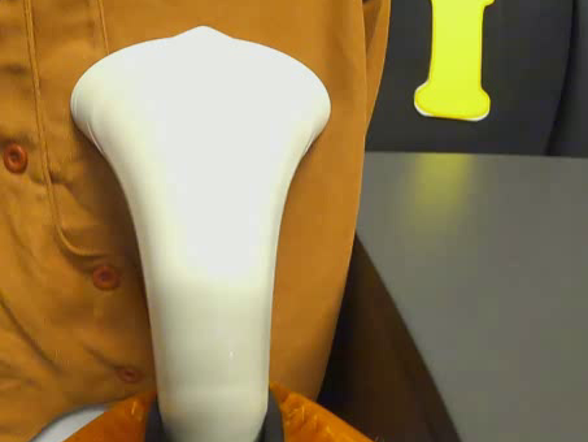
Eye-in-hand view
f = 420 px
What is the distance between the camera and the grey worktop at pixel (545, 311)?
That's 16.3 centimeters.
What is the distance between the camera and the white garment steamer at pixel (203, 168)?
That's 12.4 centimeters.
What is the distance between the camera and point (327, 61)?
That's 17.2 centimeters.
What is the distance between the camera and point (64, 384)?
That's 21.7 centimeters.
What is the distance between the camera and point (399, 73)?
That's 63.3 centimeters.
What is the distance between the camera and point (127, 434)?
That's 10.0 centimeters.
